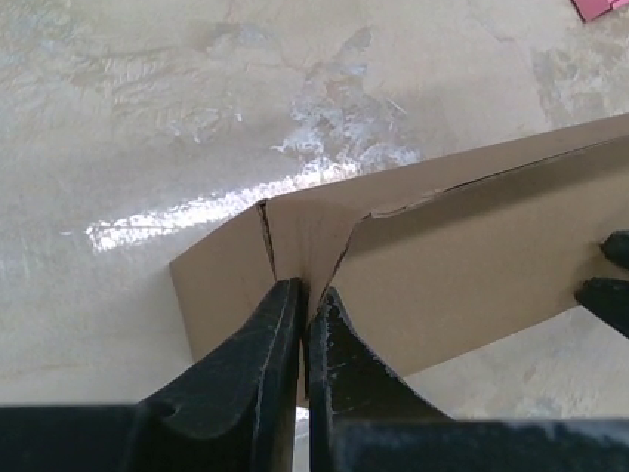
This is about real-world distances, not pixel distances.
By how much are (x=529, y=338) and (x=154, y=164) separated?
0.928 ft

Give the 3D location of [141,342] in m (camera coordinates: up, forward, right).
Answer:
(-0.057, 0.318, -0.093)

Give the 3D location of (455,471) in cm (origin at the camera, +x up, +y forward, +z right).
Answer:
(-1.3, 3.2, 0.8)

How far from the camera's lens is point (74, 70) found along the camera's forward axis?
1.062 feet

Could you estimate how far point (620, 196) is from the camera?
0.21 meters

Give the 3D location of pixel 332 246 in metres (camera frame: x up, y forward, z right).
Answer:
(-0.002, 0.126, 0.004)

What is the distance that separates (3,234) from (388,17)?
11.21 inches

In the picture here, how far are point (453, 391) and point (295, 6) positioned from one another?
0.911 ft

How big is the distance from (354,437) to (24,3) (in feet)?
1.17

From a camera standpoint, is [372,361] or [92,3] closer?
[372,361]

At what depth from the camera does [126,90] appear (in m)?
0.33

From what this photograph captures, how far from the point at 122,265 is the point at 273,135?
119 mm

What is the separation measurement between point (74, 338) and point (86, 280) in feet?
0.10

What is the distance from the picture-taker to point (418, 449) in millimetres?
33

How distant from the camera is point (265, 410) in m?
0.07

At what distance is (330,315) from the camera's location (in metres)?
0.12

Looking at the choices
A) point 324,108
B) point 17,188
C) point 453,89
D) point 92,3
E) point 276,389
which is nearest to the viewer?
point 276,389

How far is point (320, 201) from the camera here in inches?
5.35

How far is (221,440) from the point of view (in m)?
0.04

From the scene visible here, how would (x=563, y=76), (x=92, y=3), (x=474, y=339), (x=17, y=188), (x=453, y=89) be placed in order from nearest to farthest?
(x=474, y=339) < (x=17, y=188) < (x=92, y=3) < (x=453, y=89) < (x=563, y=76)

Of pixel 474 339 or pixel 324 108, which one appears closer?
pixel 474 339

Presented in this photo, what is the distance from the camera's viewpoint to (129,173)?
0.33 m

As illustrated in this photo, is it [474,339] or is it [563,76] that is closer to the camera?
[474,339]
